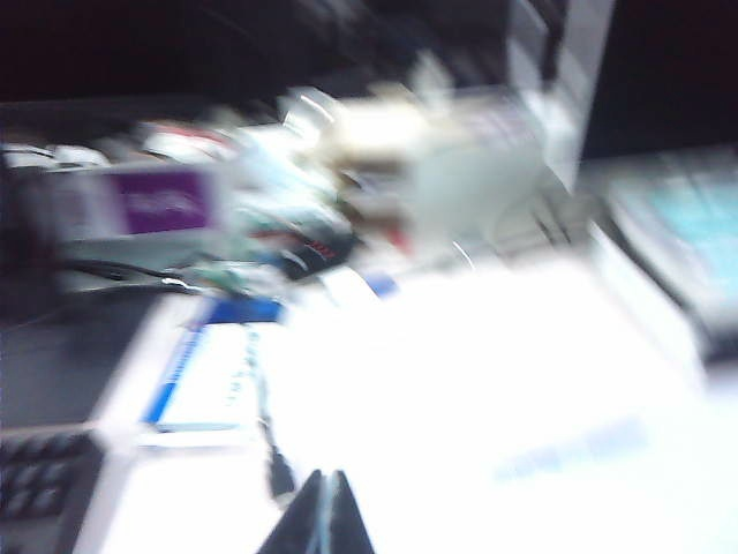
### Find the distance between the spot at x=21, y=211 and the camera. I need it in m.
0.515

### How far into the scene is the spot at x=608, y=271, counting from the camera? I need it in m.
0.623

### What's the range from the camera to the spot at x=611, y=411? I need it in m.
0.459

